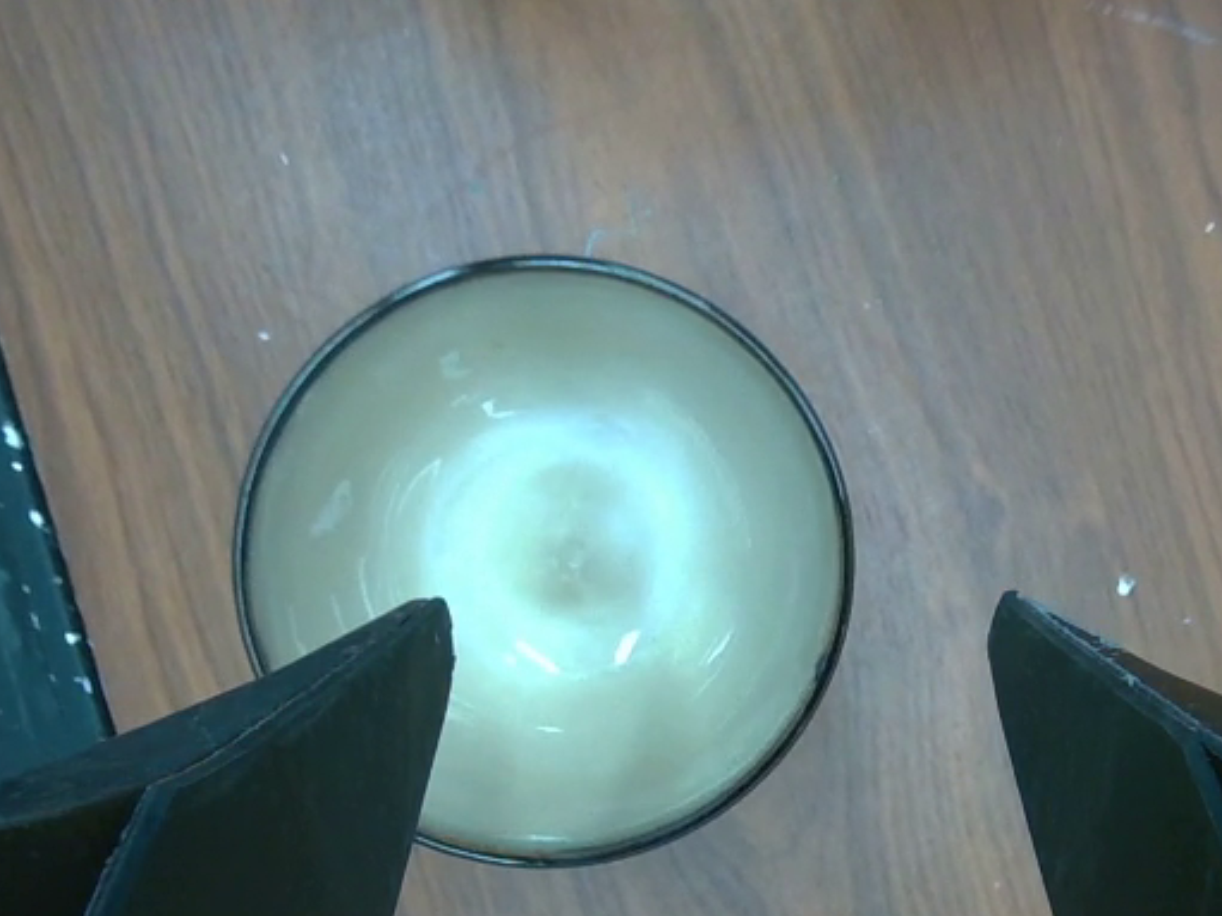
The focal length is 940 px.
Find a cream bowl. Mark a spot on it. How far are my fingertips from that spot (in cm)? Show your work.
Where the fingertips would meet: pixel (718, 618), depth ≈ 14.9 cm
Cream bowl: pixel (555, 448), depth ≈ 24.8 cm
Ahead = object depth − fingertip depth = 24.8 − 14.9 = 9.9 cm
Right of the fingertips ≈ -4.4 cm
Down from the fingertips ≈ -3.3 cm
Distance = √(ahead² + right² + down²) = √(9.9² + (-4.4)² + (-3.3)²) = 11.3 cm
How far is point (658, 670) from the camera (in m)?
0.251
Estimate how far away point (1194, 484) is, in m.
0.268
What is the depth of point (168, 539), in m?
0.259
